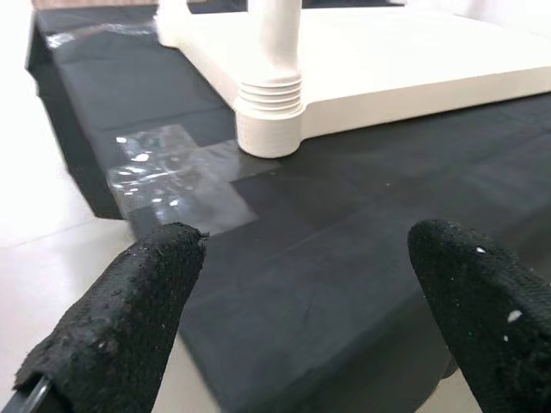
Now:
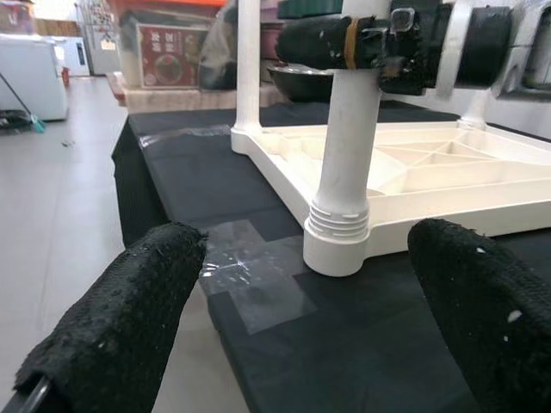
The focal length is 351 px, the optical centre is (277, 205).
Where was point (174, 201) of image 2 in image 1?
[90, 109]
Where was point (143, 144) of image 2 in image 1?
[52, 44]
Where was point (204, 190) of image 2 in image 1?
[127, 94]
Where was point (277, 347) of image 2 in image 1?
[209, 262]
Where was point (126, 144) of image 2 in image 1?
[40, 51]
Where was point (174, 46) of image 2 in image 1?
out of view
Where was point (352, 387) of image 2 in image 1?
[294, 297]
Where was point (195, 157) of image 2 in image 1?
[118, 57]
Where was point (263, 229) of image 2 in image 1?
[197, 133]
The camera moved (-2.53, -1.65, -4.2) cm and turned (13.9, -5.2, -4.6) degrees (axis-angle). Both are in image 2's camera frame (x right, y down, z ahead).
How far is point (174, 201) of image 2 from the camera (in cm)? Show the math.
Match in image 1: (90, 109)
Lens distortion: small
With the camera's turn undone = (90, 109) rotated by (-13.9, 5.2, 4.6) degrees = (140, 186)
Disparity in x = 140 − 174 = -34 px
Pixels from centre = 140 − 277 = -137 px
Depth = (focal length × move right − pixels from centre × move ahead) ÷ disparity = (351 × (-2.53) − (-137) × (-4.2)) ÷ (-34) = (-888.03 − 575.4) ÷ (-34) = -1463.43 ÷ (-34) = 43.0 cm
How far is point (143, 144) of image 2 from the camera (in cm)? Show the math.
Match in image 1: (52, 44)
Lens distortion: small
With the camera's turn undone = (52, 44) rotated by (-13.9, 5.2, 4.6) degrees = (118, 130)
Disparity in x = 118 − 143 = -25 px
Pixels from centre = 118 − 277 = -159 px
Depth = (focal length × move right − pixels from centre × move ahead) ÷ disparity = (351 × (-2.53) − (-159) × (-4.2)) ÷ (-25) = (-888.03 − 667.8) ÷ (-25) = -1555.83 ÷ (-25) = 62.2 cm
